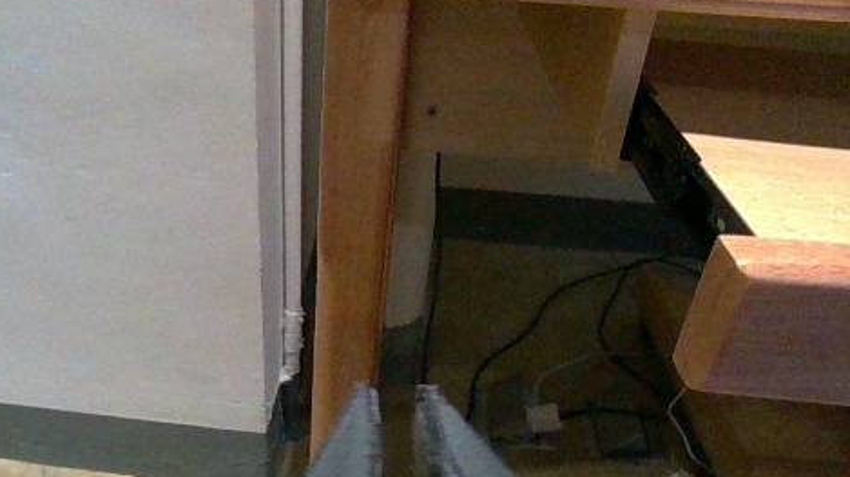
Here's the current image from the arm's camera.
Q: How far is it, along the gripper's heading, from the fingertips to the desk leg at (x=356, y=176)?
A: 266 millimetres more.
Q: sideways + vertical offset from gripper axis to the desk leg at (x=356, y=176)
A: Go 6 millimetres right and 81 millimetres down.
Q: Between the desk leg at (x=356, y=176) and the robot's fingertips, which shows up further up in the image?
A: In the image, the desk leg at (x=356, y=176) appears further up.
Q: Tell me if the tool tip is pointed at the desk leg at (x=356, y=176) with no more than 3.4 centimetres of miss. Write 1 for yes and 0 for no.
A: 0
